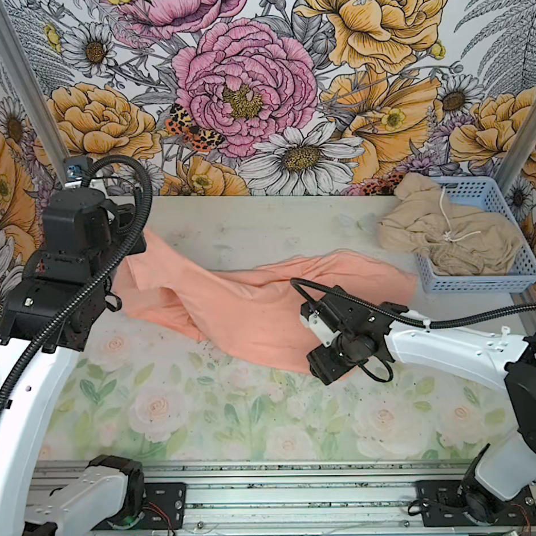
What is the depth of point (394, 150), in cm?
115.1
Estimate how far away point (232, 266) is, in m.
1.09
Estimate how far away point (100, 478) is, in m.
0.62
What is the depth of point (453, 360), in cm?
54.4
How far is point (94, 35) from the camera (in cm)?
92.0
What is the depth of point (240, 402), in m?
0.87
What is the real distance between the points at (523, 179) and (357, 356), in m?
0.76
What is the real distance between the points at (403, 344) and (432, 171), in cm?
74.6
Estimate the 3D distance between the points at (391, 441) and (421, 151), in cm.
72.7
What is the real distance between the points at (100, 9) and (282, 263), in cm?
68.0
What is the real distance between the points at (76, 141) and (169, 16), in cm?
43.1
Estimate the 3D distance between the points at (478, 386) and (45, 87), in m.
1.16
